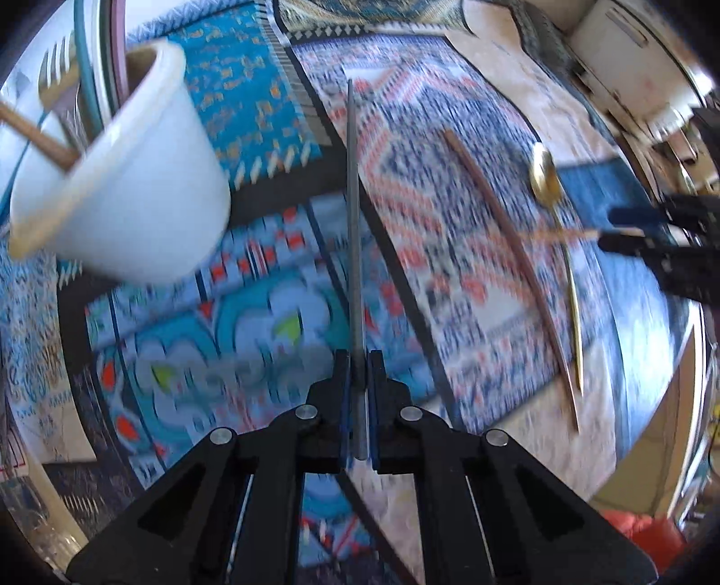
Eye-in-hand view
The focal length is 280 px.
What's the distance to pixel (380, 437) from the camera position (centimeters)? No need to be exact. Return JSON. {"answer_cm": 7}
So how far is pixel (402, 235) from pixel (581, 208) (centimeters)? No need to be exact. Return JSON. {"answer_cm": 18}
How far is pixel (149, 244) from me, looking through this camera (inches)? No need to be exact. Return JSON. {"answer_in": 4}
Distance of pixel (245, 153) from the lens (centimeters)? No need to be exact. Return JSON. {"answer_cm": 15}
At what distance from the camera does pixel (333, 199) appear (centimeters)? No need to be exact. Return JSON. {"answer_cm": 15}
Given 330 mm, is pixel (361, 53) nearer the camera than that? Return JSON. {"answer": true}
